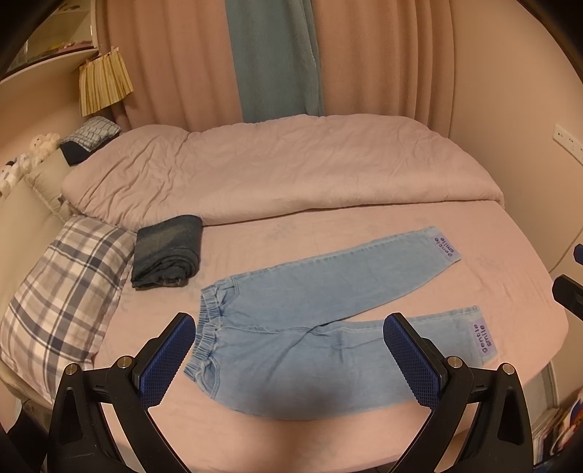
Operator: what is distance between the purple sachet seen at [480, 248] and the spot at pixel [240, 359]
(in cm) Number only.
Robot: not in frame
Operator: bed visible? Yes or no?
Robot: yes
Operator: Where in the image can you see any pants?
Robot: [321, 327]
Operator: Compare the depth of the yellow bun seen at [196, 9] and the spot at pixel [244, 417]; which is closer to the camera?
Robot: no yellow bun in view
